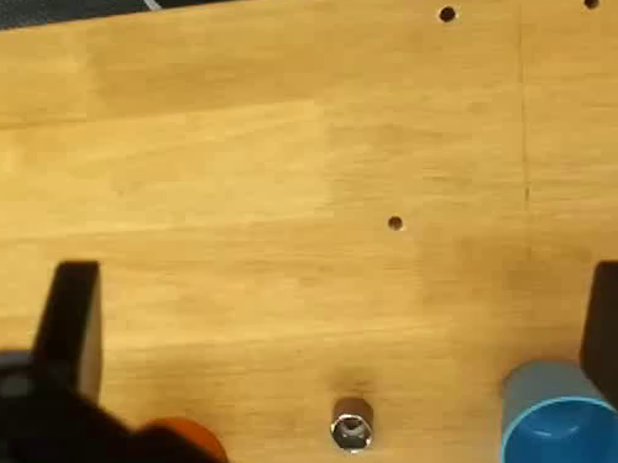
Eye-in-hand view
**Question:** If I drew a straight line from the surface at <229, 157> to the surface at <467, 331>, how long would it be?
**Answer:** 7.5 inches.

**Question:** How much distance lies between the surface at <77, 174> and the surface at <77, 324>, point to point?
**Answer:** 19.7 inches.

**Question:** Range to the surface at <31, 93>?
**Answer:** 23.6 inches.

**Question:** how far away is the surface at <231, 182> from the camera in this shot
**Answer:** 23.6 inches.

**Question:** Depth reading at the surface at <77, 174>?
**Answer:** 24.0 inches.

